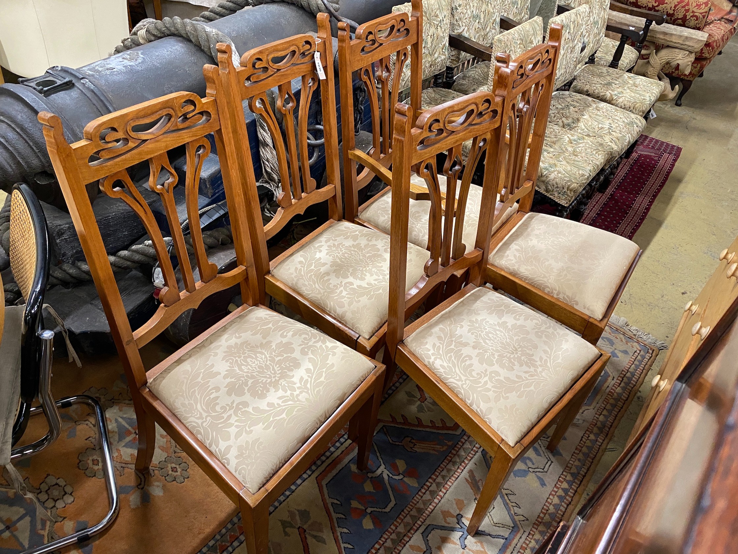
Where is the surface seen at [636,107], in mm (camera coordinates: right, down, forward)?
(1312, -832, 2535)

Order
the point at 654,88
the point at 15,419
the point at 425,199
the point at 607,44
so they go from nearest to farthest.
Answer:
the point at 15,419
the point at 425,199
the point at 654,88
the point at 607,44

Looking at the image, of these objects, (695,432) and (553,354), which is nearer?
(695,432)

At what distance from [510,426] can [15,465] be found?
1.28 m

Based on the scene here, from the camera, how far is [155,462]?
1.42m

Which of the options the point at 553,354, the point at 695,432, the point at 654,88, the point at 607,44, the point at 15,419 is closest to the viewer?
the point at 695,432

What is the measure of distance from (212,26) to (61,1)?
1.39m

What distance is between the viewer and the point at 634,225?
240 cm

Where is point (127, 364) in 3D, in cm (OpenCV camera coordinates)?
(-51, 19, 109)

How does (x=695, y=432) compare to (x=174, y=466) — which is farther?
(x=174, y=466)

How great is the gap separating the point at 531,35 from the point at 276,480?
206 centimetres

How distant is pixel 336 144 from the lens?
1.42 meters

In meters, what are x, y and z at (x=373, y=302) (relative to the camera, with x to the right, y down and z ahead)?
(0.01, 0.06, 1.30)

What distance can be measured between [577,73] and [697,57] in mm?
1328

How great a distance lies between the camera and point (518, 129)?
137 cm

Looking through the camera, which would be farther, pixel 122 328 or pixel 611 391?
pixel 611 391

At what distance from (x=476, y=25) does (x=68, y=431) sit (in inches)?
92.8

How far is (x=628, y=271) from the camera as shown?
1.43 meters

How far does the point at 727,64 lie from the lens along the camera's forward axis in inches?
164

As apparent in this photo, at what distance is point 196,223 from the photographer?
112 centimetres

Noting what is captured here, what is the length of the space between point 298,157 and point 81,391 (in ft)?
3.32

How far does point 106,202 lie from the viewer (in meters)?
1.61

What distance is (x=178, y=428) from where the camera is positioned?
1.06 metres
